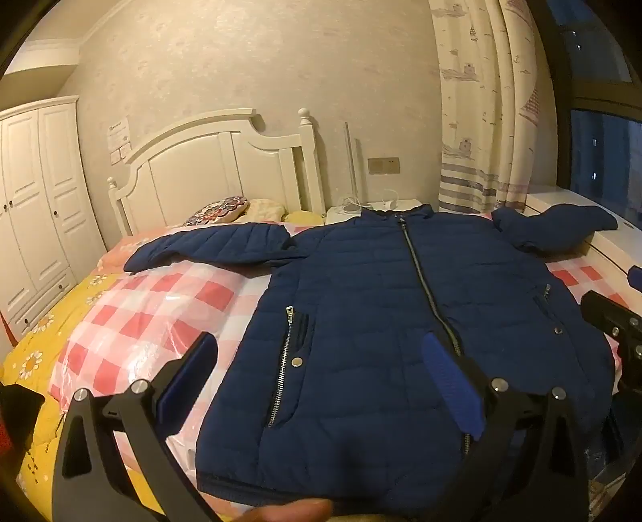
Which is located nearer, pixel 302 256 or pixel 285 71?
pixel 302 256

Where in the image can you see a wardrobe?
[32, 209]

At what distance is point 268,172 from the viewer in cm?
126.9

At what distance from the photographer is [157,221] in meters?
1.445

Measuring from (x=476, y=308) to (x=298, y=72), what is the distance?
1354mm

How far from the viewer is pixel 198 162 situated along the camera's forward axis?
1.245 meters

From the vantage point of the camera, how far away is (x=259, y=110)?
1142 mm

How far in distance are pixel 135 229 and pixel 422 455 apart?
2.033 m

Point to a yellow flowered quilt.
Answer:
[36, 353]

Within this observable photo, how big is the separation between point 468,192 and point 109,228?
2544mm

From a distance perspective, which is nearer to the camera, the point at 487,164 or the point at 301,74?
the point at 487,164

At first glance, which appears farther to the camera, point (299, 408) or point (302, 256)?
point (302, 256)

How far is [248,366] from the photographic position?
0.276 metres

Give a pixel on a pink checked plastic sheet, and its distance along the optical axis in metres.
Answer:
(161, 305), 0.361 metres

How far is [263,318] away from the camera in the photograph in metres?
0.350

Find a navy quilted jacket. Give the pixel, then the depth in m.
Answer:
(361, 321), 0.318 m

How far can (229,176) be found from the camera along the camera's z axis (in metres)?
1.287

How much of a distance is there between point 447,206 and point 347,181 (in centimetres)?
56.0

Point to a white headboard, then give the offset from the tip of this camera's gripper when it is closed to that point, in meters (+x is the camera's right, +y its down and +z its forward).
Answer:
(209, 169), offset (-0.646, -0.592, 1.137)

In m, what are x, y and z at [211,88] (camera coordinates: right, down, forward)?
(-0.635, -1.026, 1.072)

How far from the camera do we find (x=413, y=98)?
105.2 cm

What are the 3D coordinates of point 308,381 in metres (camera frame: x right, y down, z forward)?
(-0.013, 0.127, 0.250)
